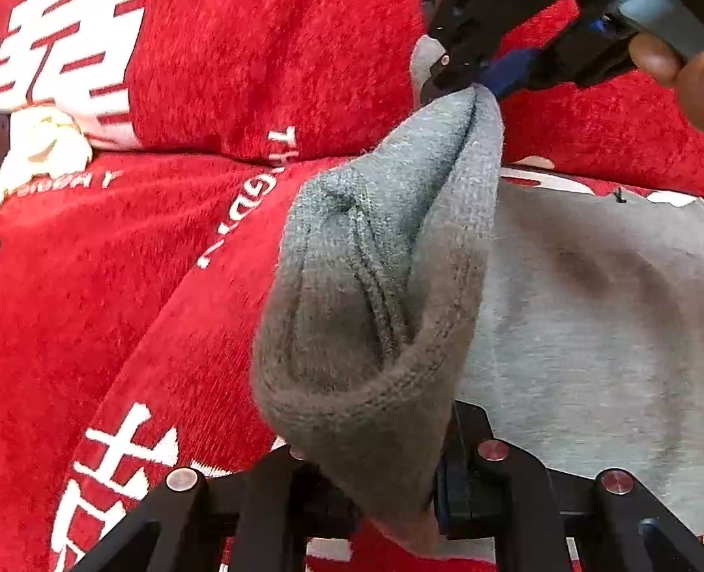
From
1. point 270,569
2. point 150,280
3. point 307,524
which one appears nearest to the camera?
point 270,569

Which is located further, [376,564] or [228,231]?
[228,231]

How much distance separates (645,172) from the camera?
0.299 meters

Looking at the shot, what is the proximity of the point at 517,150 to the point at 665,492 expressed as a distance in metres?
0.305

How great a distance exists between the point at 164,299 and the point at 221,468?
16.6 centimetres

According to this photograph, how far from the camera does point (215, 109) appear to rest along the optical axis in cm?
35.5

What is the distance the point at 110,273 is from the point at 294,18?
0.873 feet

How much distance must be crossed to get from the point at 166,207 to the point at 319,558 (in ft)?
1.082

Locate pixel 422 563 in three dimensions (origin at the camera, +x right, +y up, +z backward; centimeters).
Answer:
(2.5, -11.4, -13.4)

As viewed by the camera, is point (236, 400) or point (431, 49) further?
point (236, 400)

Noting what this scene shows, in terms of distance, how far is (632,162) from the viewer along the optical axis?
11.57 inches

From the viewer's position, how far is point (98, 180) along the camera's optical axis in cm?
38.7

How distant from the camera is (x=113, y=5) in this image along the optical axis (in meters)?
0.311

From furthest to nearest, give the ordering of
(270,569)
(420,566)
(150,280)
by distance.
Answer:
(150,280) > (420,566) > (270,569)

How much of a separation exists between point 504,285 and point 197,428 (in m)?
0.187

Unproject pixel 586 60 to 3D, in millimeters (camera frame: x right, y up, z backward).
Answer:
(100, 99, -134)

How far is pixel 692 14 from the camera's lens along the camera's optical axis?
55mm

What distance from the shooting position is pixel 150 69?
0.326 meters

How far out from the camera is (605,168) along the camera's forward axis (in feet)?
1.026

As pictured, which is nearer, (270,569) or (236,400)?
(270,569)

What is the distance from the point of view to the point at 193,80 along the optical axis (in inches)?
13.03

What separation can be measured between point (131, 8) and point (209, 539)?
0.476 metres

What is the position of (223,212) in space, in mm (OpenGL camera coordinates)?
(-121, 66, -359)
